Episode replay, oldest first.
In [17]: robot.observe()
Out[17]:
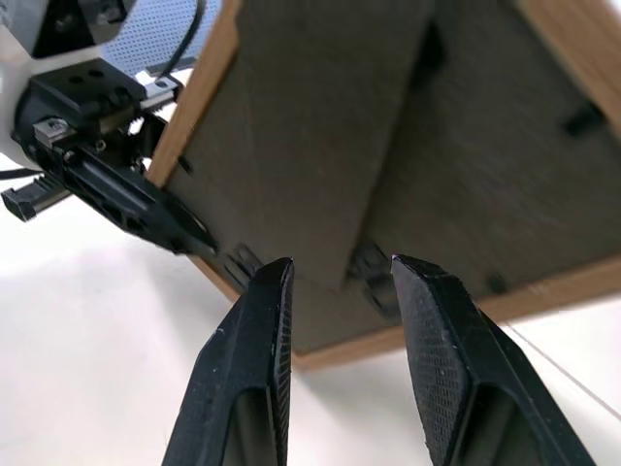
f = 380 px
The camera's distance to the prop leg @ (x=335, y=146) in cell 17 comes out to 102 mm.
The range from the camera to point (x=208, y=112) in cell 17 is 130 mm.
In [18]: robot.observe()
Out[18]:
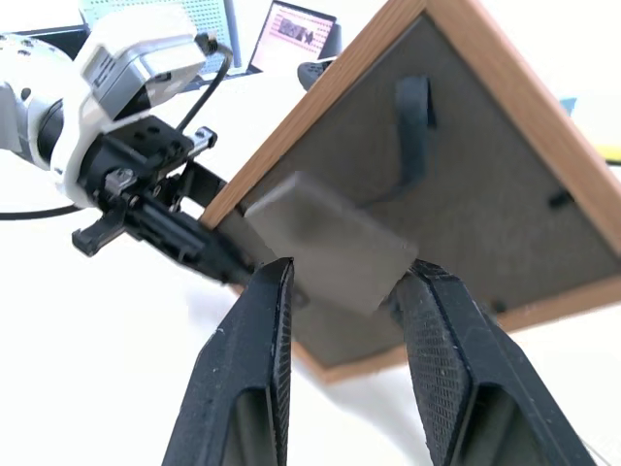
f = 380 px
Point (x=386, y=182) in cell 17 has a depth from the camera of 103 mm.
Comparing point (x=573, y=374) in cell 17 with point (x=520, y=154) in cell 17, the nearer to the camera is point (x=520, y=154) in cell 17.
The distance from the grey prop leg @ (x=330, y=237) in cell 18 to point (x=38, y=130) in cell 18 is 174 mm.
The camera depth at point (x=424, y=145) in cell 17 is 92 mm.
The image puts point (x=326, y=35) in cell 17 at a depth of 86 mm.
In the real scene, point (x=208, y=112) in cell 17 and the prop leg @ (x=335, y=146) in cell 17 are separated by 52 mm, point to point.
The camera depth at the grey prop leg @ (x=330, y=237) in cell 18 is 105 mm.
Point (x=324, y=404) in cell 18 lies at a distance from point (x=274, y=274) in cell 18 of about 188 mm.
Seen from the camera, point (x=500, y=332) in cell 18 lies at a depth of 65 mm.
